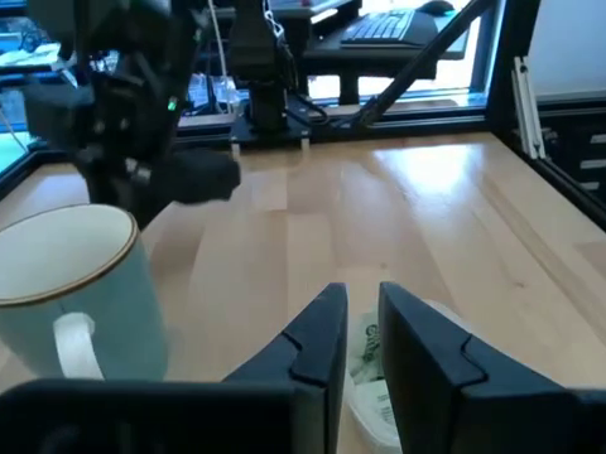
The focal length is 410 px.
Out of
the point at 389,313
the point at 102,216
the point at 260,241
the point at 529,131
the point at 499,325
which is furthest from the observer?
the point at 529,131

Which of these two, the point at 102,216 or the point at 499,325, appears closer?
the point at 102,216

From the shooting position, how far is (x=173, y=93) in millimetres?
325

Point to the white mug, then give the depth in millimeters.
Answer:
[71, 296], 211 millimeters

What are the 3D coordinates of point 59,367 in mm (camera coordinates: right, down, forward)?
(-139, 81, 234)

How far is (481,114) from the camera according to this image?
0.667 metres

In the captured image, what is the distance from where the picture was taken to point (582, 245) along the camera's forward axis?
39.6cm

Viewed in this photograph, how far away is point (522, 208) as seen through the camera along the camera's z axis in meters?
0.458

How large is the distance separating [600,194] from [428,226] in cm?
47.6

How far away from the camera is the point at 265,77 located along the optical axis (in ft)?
1.914

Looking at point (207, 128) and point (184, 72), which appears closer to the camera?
point (184, 72)

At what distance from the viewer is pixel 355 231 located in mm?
440

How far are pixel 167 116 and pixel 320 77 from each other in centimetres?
69.4

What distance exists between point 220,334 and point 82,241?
132 millimetres

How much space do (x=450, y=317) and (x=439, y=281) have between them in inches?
1.78

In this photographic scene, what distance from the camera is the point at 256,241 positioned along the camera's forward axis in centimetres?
43.6

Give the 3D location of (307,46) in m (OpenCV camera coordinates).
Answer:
(0.011, -0.417, 0.943)

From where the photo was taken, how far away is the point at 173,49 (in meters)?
0.314
